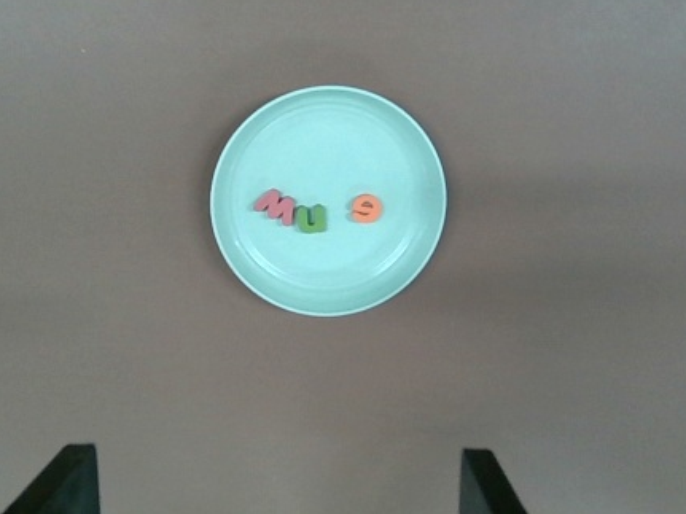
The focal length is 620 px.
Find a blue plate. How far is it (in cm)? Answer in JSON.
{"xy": [323, 147], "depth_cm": 52.2}
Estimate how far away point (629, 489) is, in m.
0.65
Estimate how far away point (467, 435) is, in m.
0.62
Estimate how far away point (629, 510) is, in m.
0.66
